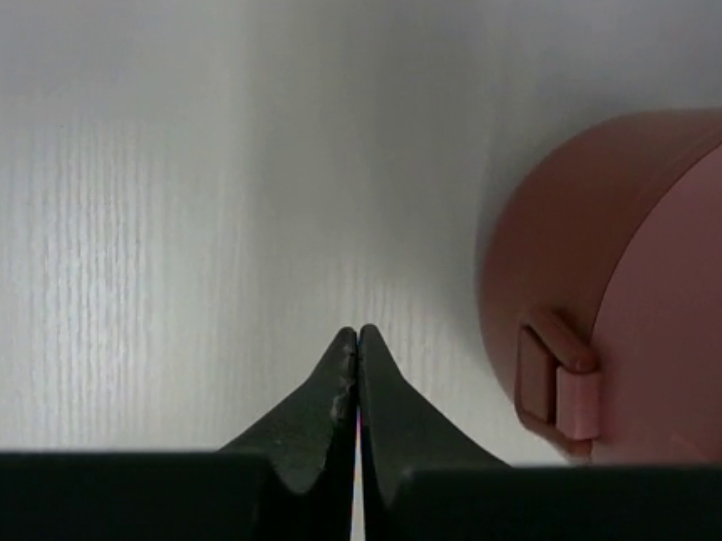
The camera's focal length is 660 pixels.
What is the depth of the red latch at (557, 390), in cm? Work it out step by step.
Real span: about 3.0 cm
Endpoints: (556, 430), (561, 318)
Span in pixels = sqrt((561 - 556)^2 + (430 - 318)^2) = 112 px
Distance = focal length * real span / span in pixels = 660 * 3.0 / 112 = 17.7 cm
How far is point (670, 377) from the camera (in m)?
0.142
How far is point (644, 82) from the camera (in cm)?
26.8
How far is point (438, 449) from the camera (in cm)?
8.0
